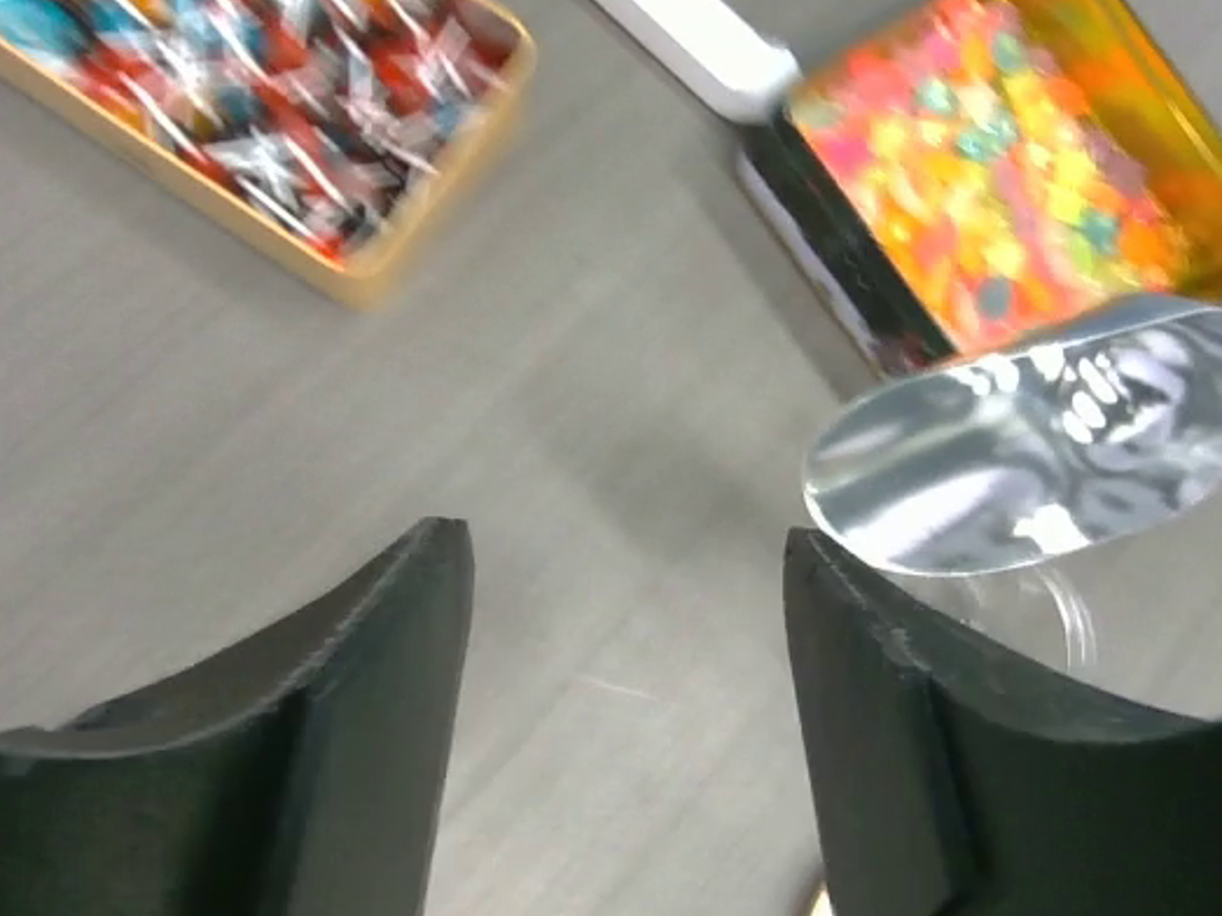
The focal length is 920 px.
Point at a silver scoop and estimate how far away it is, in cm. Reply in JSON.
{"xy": [1045, 447], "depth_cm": 21.5}
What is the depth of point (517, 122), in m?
0.375
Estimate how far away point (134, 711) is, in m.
0.074
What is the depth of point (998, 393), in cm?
20.9
